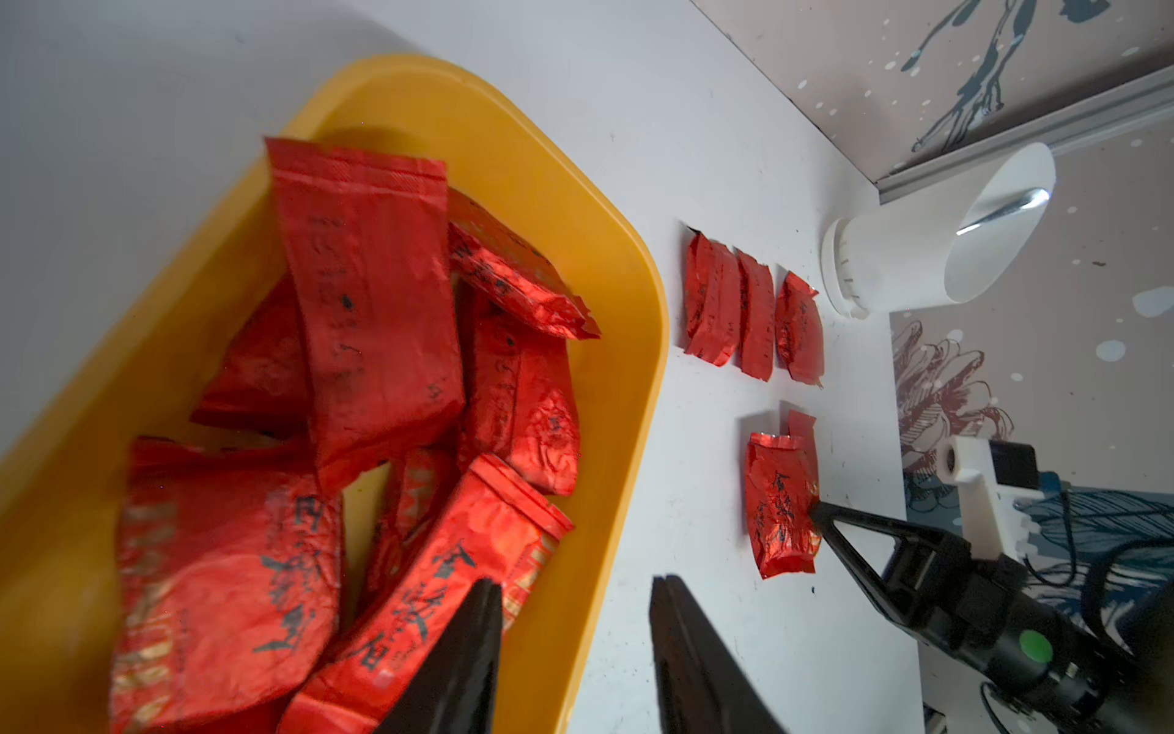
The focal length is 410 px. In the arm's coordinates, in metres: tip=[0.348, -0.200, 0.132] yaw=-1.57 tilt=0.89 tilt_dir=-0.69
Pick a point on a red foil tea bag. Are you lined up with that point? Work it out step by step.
Red foil tea bag: at (230, 528)
Going straight down, the gripper lands at: (454, 532)
Error right in the picture ≈ -0.066 m
Error up in the picture ≈ 0.007 m
Picture right, in the arm's axes = (cos(yaw), sin(yaw)) = (cos(-1.57), sin(-1.57)) = (0.001, -1.000)
Picture up, in the arm's axes = (-sin(yaw), cos(yaw)) = (1.000, 0.001)
Move = error right × picture right + error up × picture up = -0.066 × (0.001, -1.000) + 0.007 × (1.000, 0.001) = (0.007, 0.066) m
Goal = tip + move = (0.348, -0.200) + (0.007, 0.066) = (0.355, -0.134) m
Length of the move = √(0.007² + 0.066²) = 0.066 m
Lined up (within 0.02 m)? 0.066 ≥ 0.02, so no
